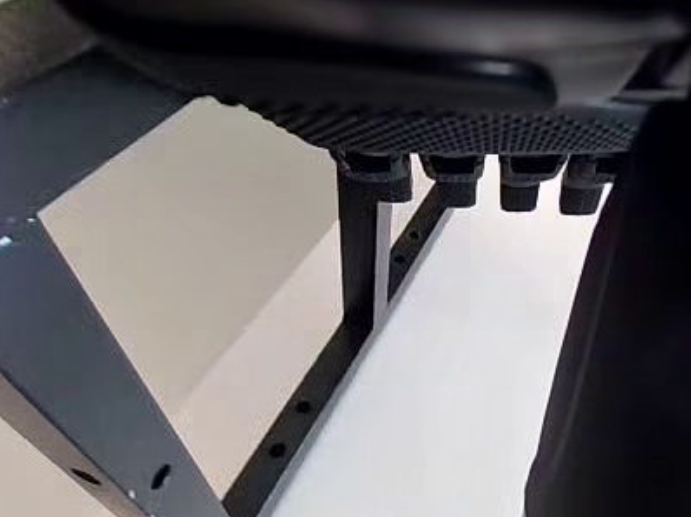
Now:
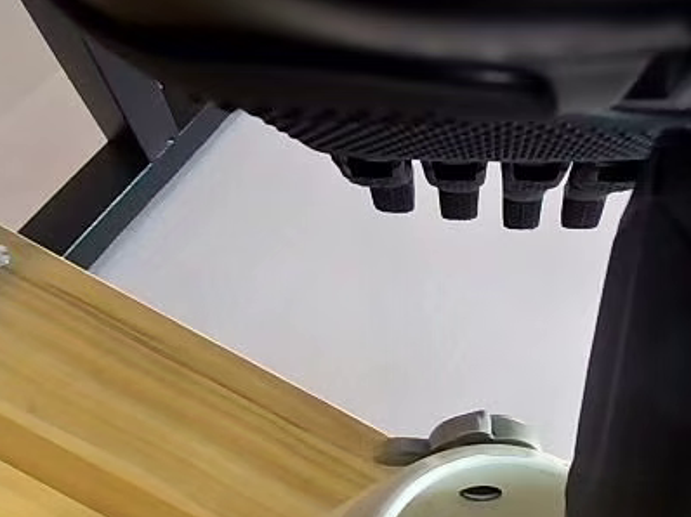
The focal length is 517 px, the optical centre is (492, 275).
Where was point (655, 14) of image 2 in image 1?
on the gripper
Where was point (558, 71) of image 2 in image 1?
on the gripper
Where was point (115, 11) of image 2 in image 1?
on the gripper
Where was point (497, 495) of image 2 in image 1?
out of view
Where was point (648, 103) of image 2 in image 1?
on the gripper
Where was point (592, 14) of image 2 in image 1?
on the gripper
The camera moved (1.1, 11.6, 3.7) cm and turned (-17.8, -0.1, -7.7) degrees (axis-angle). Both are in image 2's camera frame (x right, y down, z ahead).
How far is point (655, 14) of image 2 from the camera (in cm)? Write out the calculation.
In image 1: it moves with the camera, so can't triangulate
Estimated depth ≈ 4.5 cm
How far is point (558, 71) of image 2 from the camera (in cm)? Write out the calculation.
In image 1: it moves with the camera, so can't triangulate
Estimated depth ≈ 5.1 cm
